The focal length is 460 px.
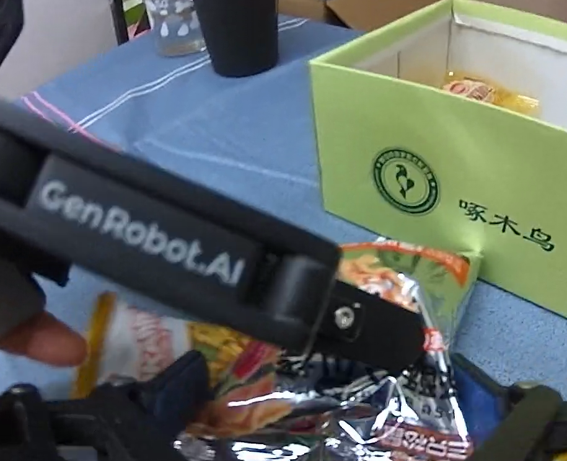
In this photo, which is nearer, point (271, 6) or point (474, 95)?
point (474, 95)

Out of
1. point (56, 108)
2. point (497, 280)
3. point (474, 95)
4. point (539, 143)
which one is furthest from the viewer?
point (56, 108)

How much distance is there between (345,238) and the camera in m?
0.242

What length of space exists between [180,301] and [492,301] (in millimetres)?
168

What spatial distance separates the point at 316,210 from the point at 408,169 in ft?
0.237

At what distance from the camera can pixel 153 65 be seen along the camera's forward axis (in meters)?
0.478

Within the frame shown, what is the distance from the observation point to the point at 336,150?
0.741 feet

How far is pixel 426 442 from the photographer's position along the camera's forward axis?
107 millimetres

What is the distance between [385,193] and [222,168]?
0.127m

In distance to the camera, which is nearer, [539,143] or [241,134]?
[539,143]

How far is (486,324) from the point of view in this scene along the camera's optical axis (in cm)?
18.9

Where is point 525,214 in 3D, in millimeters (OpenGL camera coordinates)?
(98, 7, -170)

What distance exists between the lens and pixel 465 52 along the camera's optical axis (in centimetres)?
29.5

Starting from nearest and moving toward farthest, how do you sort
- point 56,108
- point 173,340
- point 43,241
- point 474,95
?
point 43,241 → point 173,340 → point 474,95 → point 56,108

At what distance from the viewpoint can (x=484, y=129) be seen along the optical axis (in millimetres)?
162

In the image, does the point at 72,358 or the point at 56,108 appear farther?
the point at 56,108

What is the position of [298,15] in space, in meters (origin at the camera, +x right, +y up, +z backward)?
(0.014, 0.270, -0.536)

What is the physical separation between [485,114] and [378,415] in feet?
0.378

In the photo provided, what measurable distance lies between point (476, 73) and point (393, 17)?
30.6 cm

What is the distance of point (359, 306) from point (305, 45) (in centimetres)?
41.1

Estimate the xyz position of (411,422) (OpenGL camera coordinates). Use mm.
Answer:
(33, -50, -110)

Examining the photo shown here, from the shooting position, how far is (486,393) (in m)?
0.101

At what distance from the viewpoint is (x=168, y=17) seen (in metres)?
0.451
